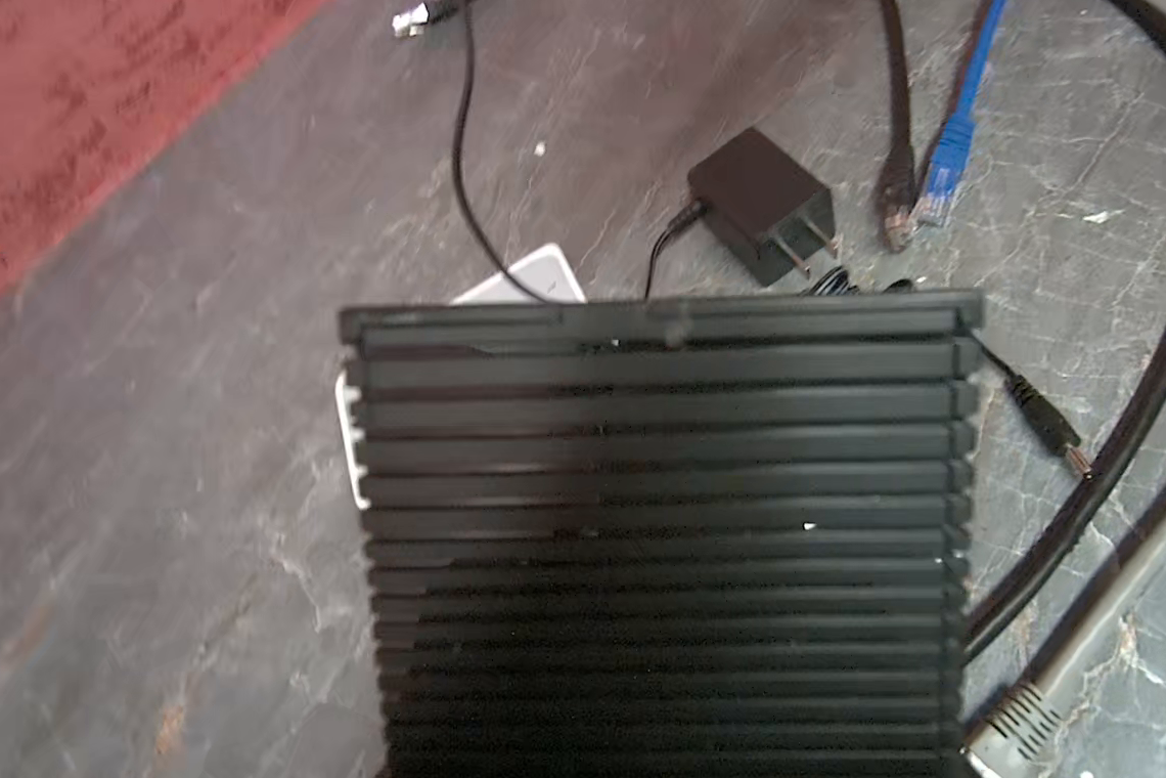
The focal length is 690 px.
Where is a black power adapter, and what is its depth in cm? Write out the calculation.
Pixel: (770, 207)
Edges: (716, 152), (812, 256)
Size in the image = sqrt((812 - 716)^2 + (256 - 152)^2) = 142 px
True size: about 5.4 cm
Depth = focal length * true size / size in the image = 690 * 5.4 / 142 = 26.2 cm
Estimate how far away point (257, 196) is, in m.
0.401
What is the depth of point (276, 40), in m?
0.508
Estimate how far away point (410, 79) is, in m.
0.415
